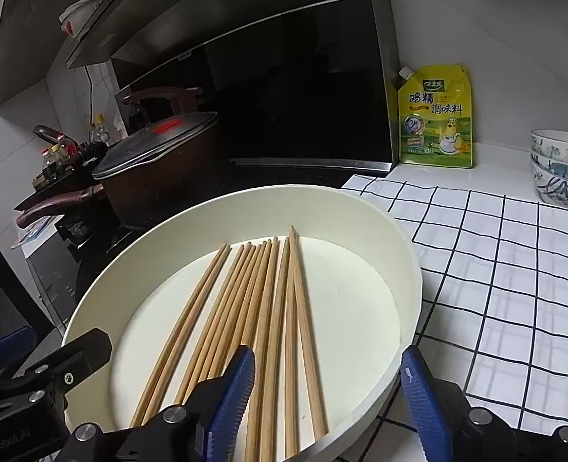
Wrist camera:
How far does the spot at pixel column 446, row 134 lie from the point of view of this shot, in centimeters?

Approx. 44.9 cm

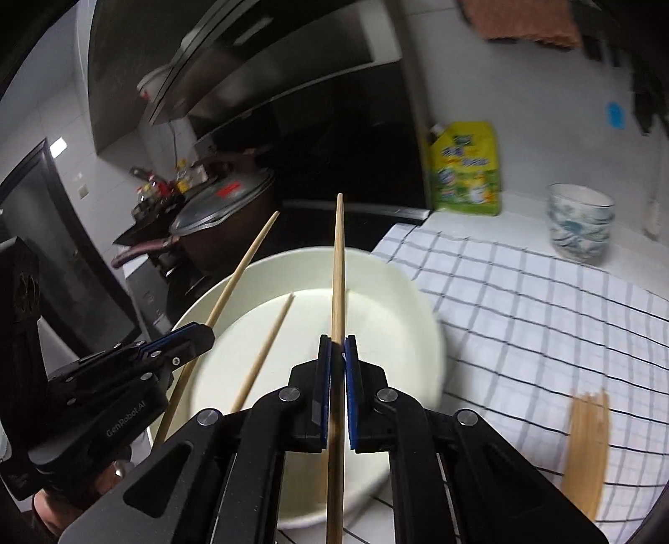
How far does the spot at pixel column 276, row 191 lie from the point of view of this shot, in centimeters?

Approx. 36.8 cm

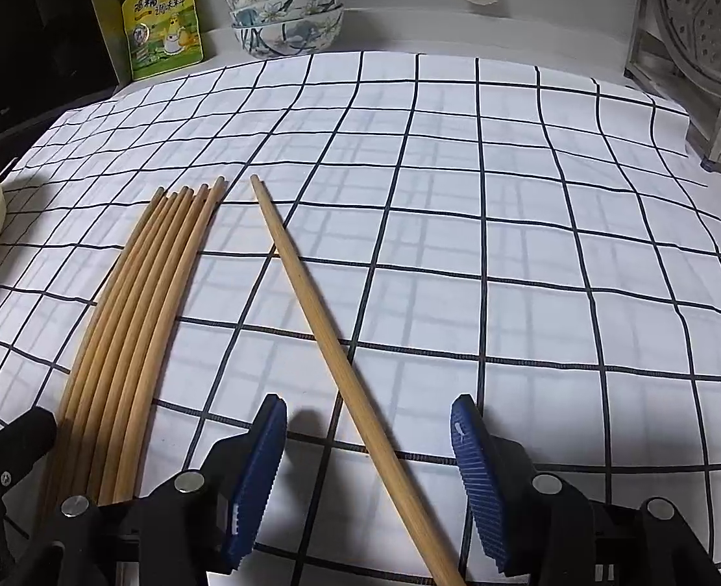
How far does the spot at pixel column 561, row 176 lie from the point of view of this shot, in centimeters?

Approx. 20.2 cm

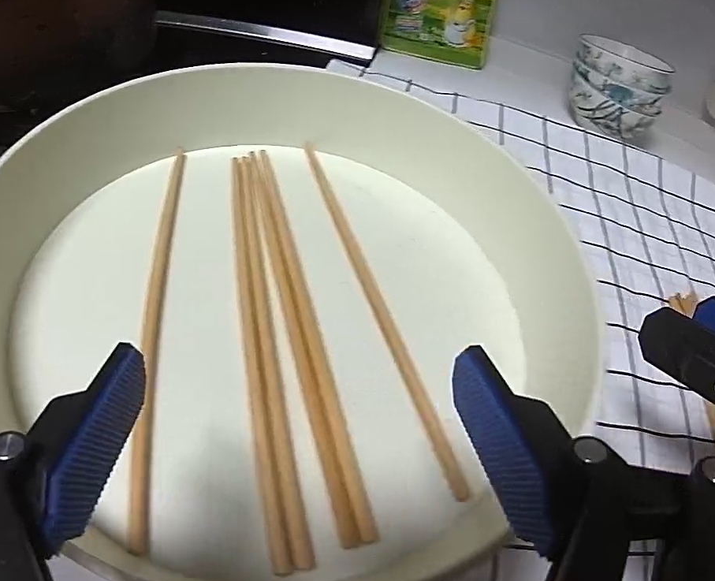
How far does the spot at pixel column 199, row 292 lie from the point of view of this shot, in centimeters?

Approx. 22.7 cm

